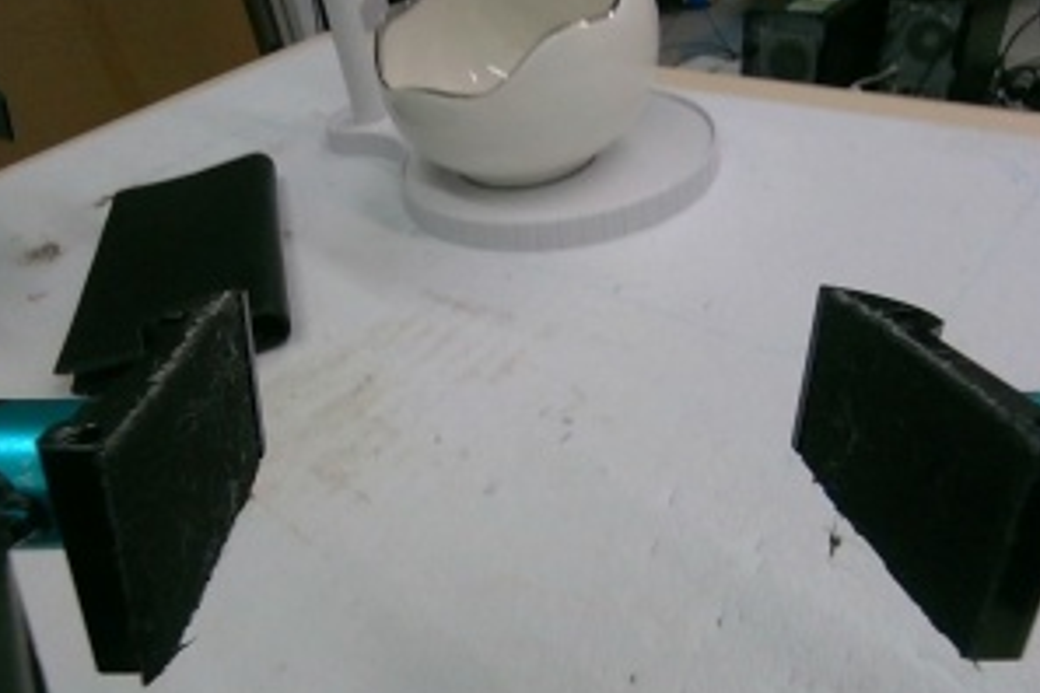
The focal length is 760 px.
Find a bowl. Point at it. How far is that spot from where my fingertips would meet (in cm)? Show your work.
Where the fingertips would meet: pixel (528, 421), depth ≈ 11.2 cm
Bowl: pixel (565, 50), depth ≈ 30.8 cm
Forward = object depth - fingertip depth = 30.8 - 11.2 = 19.6 cm
Right of the fingertips ≈ 3.0 cm
Down from the fingertips ≈ -13.9 cm
Total distance = √(forward² + right² + down²) = √(19.6² + 3.0² + (-13.9)²) = 24.2 cm
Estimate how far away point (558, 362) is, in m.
0.285
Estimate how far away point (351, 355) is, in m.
0.313
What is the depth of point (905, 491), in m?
0.087
